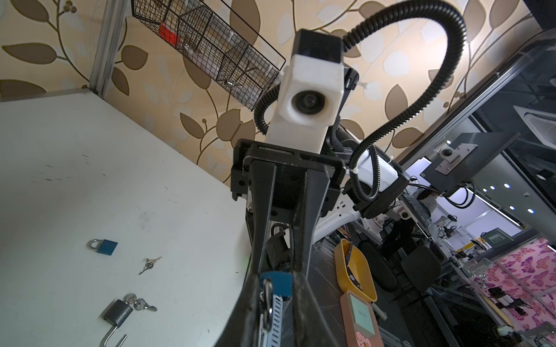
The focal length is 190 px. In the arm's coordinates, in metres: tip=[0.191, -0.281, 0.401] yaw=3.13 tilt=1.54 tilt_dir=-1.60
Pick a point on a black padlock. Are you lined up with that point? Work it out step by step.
Black padlock: at (120, 310)
Spot straight below the gripper: below the image
Gap right in the image: about -0.073 m
Gap up in the image: about 0.131 m
Image right, in the arm's axes = (cos(yaw), sin(yaw)) = (cos(3.13), sin(3.13)) = (-1.000, 0.012)
Image up, in the arm's axes = (-sin(yaw), cos(yaw)) = (-0.012, -1.000)
Move = gap right * image right + gap up * image up = -0.073 * (-1.000, 0.012) + 0.131 * (-0.012, -1.000) = (0.071, -0.132) m
Target = tip + move = (0.191, -0.281) + (0.071, -0.132) = (0.262, -0.413) m
Distance to move = sqrt(0.071^2 + (-0.132)^2) = 0.150 m
Lined up (within 0.02 m)? 0.150 >= 0.02, so no
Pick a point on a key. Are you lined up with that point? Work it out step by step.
Key: at (141, 305)
Spot straight below the gripper: below the image
Gap right in the image: about -0.046 m
Gap up in the image: about 0.151 m
Image right, in the arm's axes = (cos(yaw), sin(yaw)) = (cos(3.13), sin(3.13)) = (-1.000, 0.012)
Image up, in the arm's axes = (-sin(yaw), cos(yaw)) = (-0.012, -1.000)
Move = gap right * image right + gap up * image up = -0.046 * (-1.000, 0.012) + 0.151 * (-0.012, -1.000) = (0.044, -0.152) m
Target = tip + move = (0.191, -0.281) + (0.044, -0.152) = (0.235, -0.433) m
Distance to move = sqrt(0.044^2 + (-0.152)^2) = 0.158 m
Lined up (within 0.02 m)? 0.158 >= 0.02, so no
